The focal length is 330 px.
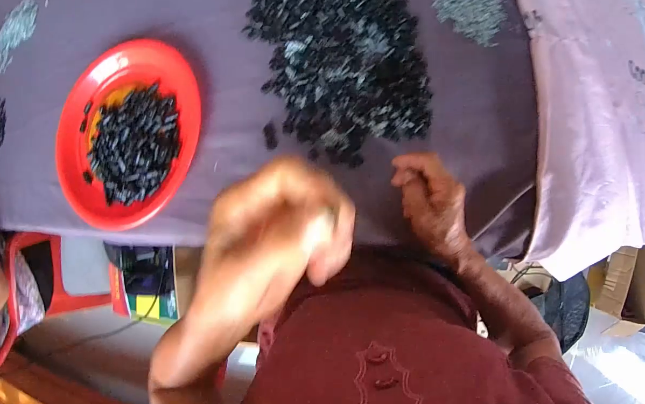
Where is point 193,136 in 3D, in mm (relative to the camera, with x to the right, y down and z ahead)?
(-157, -79, 375)

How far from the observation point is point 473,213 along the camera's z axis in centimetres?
39.5

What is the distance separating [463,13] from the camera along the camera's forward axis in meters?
0.386

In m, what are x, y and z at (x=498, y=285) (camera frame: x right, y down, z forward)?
(0.205, 0.096, 0.339)

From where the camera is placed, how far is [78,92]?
0.384 m

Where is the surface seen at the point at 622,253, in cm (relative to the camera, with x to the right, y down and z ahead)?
(90.4, 14.5, 68.5)

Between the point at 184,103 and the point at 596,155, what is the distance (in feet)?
1.927

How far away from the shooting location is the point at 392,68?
0.379 meters

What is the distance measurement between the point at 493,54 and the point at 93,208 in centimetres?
61.3

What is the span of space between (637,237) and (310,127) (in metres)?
0.590

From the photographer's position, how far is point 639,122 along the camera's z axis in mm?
381

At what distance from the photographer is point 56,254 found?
0.693 meters

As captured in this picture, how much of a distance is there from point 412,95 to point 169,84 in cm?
31.7

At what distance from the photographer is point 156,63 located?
0.393m

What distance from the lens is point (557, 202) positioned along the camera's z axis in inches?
15.15

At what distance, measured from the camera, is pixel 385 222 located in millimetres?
394
